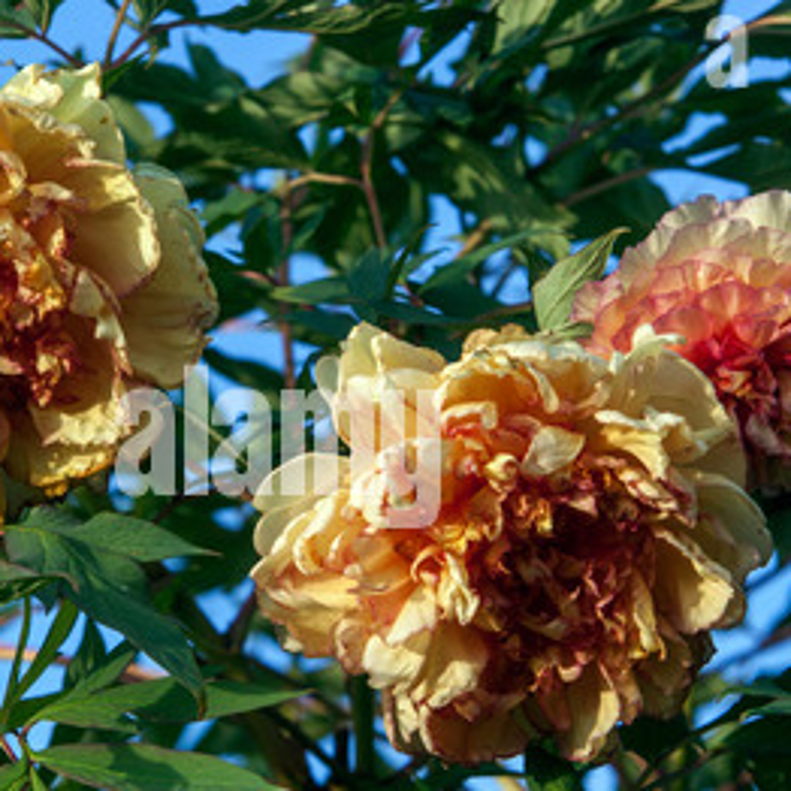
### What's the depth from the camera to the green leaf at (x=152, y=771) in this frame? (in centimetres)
70.9

